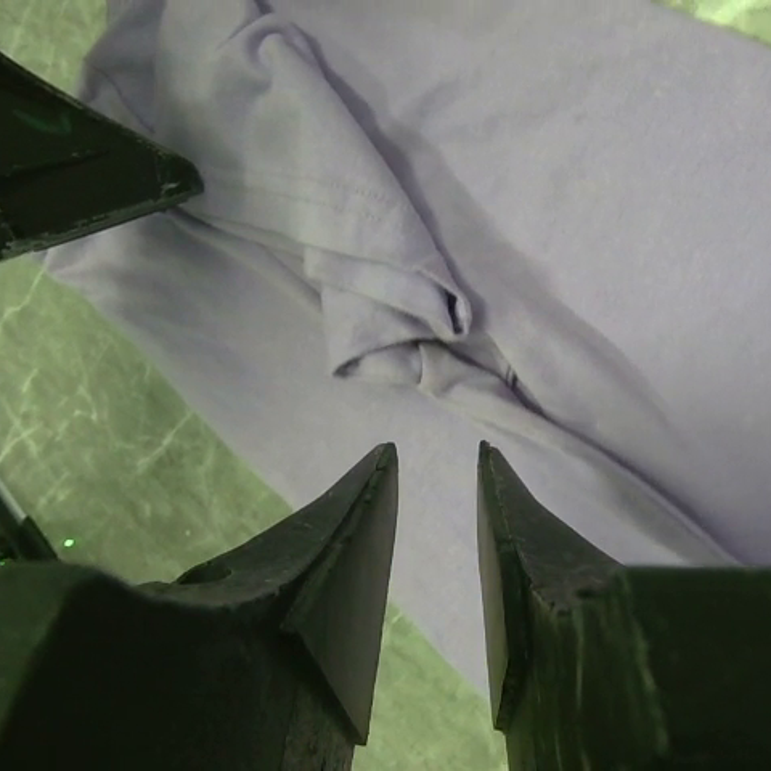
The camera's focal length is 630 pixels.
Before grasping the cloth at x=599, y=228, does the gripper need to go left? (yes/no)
No

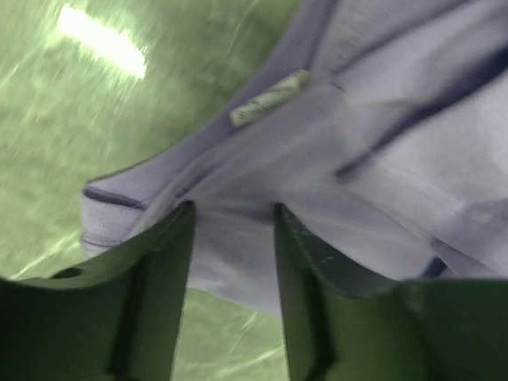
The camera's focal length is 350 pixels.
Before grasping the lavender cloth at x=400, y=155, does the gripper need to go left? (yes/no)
No

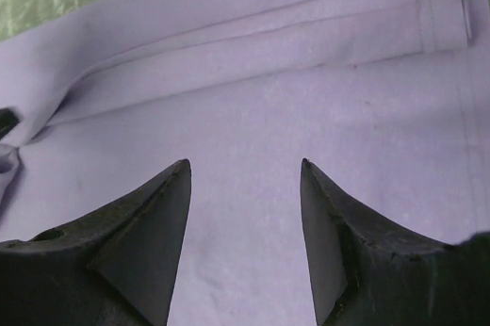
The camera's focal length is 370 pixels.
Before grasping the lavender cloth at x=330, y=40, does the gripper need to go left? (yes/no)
No

